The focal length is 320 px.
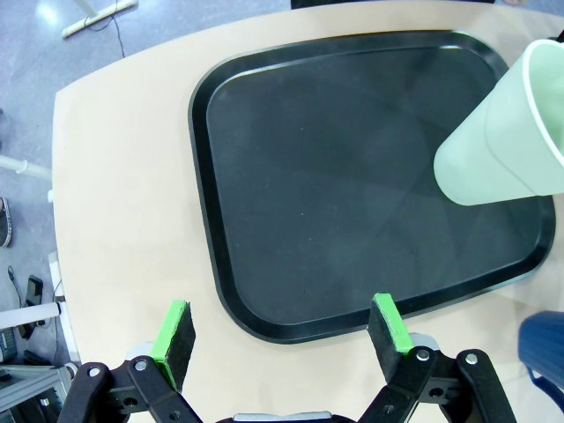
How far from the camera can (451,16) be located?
288 millimetres

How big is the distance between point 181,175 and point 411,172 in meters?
0.212

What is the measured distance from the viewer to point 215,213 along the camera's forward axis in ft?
0.897

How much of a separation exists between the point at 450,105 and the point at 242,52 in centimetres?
21.8

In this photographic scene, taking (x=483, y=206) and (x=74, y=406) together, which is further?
(x=483, y=206)

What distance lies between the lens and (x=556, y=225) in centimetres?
25.8

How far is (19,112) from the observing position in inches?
53.55

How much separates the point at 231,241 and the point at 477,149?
0.207 m

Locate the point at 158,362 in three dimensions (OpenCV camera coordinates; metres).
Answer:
(-0.043, 0.051, 0.098)

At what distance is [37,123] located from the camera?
1335mm

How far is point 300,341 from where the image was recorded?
0.831 feet

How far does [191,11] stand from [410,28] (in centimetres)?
139.8

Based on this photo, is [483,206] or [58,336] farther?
[58,336]

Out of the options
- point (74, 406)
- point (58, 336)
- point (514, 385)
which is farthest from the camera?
point (58, 336)

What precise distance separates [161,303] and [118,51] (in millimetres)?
1560

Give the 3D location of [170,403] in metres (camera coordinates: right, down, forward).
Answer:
(-0.032, 0.053, 0.077)

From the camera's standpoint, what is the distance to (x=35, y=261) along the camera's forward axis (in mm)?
1227

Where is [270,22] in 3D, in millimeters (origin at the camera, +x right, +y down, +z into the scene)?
(-11, -210, 300)

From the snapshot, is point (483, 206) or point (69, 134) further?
point (69, 134)

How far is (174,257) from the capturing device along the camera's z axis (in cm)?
28.2

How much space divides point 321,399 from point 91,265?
0.263m

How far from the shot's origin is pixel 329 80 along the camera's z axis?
0.284 metres

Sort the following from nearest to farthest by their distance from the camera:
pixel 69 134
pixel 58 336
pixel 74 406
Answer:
pixel 74 406, pixel 69 134, pixel 58 336
